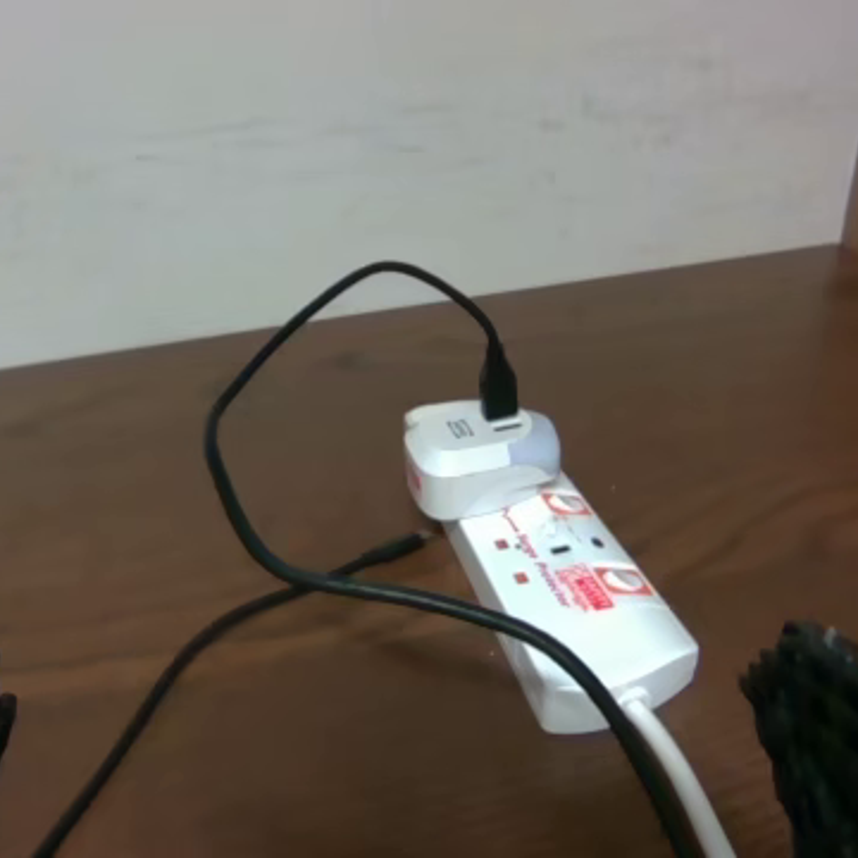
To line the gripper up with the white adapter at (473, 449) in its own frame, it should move 1.9 inches to the right and 3.1 inches down.
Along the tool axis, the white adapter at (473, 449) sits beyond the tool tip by 9.2 inches.
